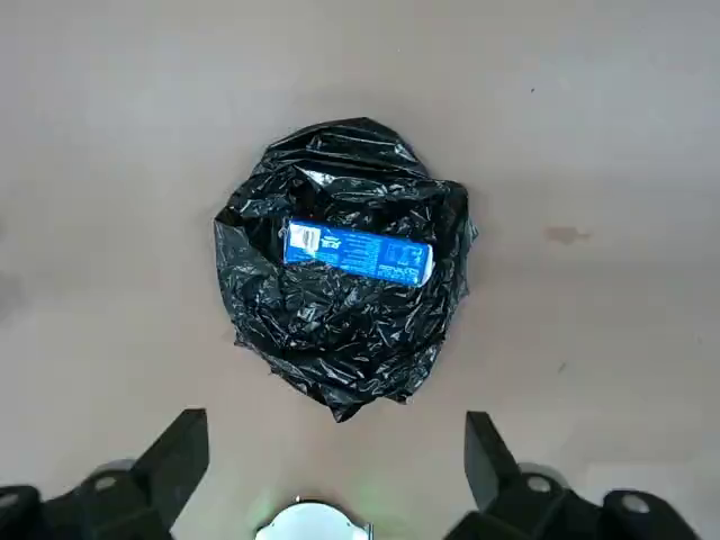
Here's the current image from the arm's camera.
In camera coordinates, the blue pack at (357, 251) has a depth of 53.5cm.
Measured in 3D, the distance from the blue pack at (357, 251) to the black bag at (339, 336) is 15.3cm.
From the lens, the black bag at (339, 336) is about 62.9cm away.
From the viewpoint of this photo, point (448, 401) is 67.3cm away.
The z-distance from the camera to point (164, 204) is 57.6cm.
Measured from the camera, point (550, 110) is 54.8cm away.
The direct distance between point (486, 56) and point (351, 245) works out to 28.3cm.
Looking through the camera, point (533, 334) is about 64.2cm away.
